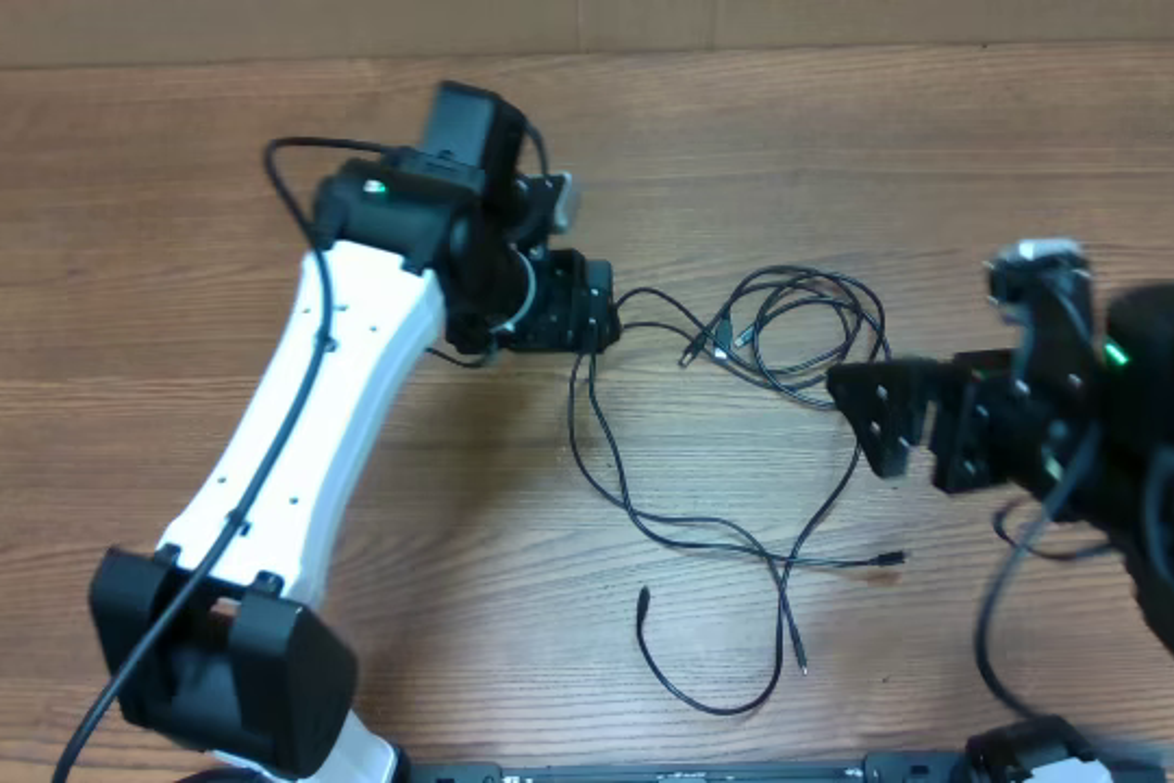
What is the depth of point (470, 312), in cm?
63.6
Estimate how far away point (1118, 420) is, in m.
0.442
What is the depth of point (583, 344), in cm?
67.3
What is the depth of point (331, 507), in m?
0.466
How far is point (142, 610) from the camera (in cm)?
41.0
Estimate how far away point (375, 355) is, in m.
0.475
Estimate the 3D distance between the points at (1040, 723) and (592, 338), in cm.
42.3
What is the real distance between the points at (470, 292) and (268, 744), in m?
0.277
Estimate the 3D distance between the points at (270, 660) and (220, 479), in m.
0.087
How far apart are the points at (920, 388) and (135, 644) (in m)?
0.391
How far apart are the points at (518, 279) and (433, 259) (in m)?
0.142
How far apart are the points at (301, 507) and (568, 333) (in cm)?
25.9
